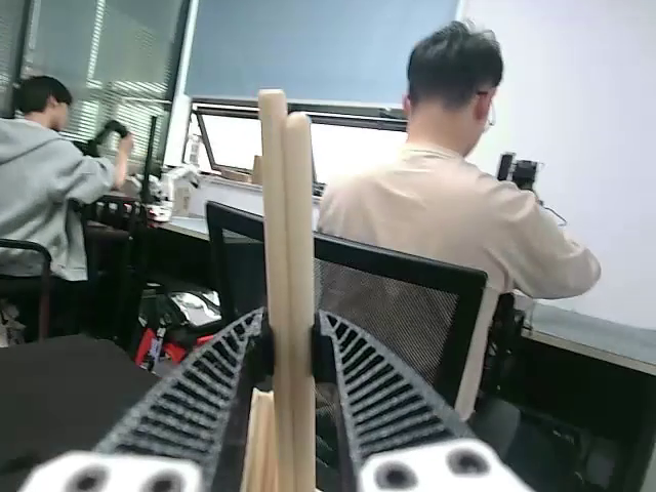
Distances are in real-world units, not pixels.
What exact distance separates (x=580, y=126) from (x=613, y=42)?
0.32m

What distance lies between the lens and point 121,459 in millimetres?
75

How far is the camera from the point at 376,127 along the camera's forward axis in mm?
2226

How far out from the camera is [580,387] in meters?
1.38

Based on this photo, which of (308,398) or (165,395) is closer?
(165,395)

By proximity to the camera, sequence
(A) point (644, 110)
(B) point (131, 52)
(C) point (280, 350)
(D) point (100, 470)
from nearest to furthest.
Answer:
(D) point (100, 470) → (C) point (280, 350) → (A) point (644, 110) → (B) point (131, 52)

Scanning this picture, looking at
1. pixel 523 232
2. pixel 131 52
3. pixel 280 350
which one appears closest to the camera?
pixel 280 350

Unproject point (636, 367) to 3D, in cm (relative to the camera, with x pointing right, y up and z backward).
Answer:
(77.8, -31.9, -115.7)

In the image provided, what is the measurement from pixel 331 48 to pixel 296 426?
2.54 m

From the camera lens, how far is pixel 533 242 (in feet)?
2.38

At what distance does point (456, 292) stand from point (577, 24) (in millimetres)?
1656

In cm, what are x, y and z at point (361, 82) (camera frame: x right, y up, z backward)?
(19.5, 78.6, -234.1)

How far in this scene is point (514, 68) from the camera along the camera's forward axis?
1891 mm

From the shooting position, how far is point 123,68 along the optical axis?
3149 mm

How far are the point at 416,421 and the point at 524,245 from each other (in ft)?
2.32

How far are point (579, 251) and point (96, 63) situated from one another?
125.43 inches

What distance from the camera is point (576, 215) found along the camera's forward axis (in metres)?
1.75

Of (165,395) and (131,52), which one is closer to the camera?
(165,395)

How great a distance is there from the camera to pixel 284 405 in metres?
0.13

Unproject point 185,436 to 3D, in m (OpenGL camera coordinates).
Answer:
(-0.025, -0.035, -0.084)

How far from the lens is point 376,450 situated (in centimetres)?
8.1

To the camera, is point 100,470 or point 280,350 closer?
point 100,470

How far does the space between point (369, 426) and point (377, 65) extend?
94.18 inches
